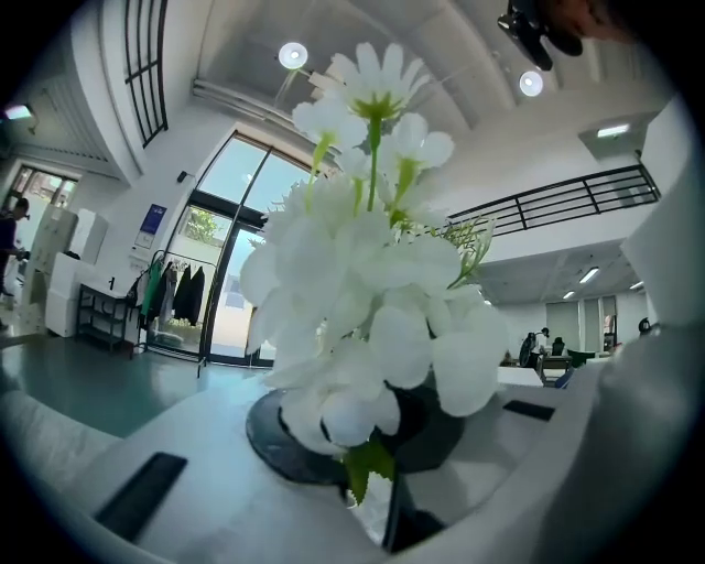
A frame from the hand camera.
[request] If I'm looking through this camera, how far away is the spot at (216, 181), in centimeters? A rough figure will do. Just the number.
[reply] 238
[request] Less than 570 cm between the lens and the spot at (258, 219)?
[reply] yes
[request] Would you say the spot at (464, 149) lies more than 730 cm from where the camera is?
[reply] no
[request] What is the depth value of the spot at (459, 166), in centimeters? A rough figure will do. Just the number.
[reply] 353
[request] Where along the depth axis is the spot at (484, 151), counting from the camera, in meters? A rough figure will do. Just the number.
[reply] 2.94
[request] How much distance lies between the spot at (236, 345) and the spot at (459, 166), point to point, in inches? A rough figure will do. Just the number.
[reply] 258
